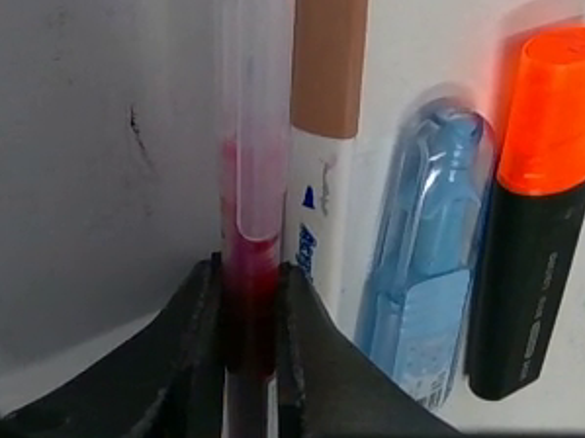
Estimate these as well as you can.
### Guess how far the point at 4,169 is from the lens. Tell me briefly.
4.7 inches from the camera.

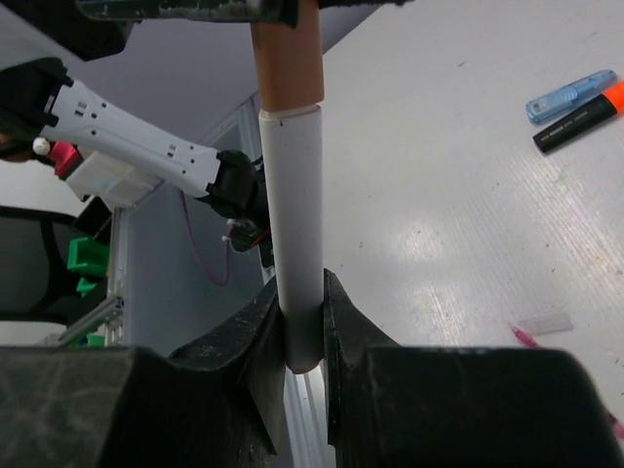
### Guess how far the point at 174,204 is from the lens. Tell me briefly.
34.2 inches from the camera.

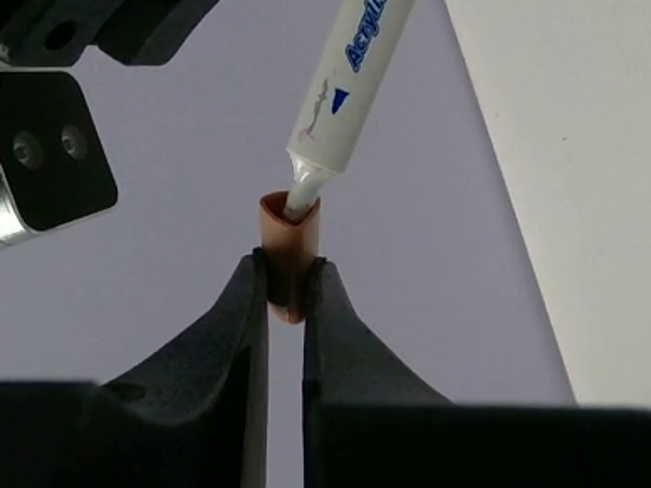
### Guess how far the point at 41,173 is from the lens. Tell me briefly.
6.3 inches from the camera.

